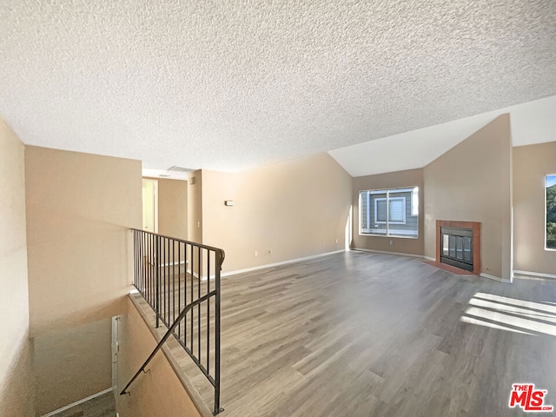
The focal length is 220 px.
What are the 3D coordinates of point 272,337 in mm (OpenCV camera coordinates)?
(-65, 1477, 2508)

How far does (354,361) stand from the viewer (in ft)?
6.89

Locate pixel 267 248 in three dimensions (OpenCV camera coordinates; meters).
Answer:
(-0.29, 1.08, 5.88)

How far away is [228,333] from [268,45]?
2797 millimetres

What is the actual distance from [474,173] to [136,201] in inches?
293

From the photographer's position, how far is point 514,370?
1989 millimetres

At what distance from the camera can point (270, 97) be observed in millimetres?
1735

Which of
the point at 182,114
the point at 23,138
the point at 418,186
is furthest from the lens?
the point at 418,186

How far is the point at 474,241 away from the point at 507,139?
2.33m

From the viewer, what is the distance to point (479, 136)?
16.9 feet

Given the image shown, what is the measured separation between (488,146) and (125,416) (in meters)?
8.84

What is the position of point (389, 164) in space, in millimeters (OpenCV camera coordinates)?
(3821, -1502, 7500)

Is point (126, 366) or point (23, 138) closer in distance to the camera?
point (23, 138)

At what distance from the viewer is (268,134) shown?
8.59 ft

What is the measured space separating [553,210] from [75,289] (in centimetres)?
959

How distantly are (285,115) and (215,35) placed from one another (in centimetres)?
106

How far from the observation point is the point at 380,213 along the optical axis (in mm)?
8391

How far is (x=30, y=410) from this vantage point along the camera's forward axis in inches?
128

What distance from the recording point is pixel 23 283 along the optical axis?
2.94 meters

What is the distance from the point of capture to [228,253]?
5047 mm

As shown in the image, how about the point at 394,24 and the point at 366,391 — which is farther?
the point at 366,391

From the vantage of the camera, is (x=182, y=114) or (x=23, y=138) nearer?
(x=182, y=114)

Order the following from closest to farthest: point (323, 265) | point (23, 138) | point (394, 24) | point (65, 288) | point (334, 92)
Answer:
point (394, 24) < point (334, 92) < point (23, 138) < point (65, 288) < point (323, 265)
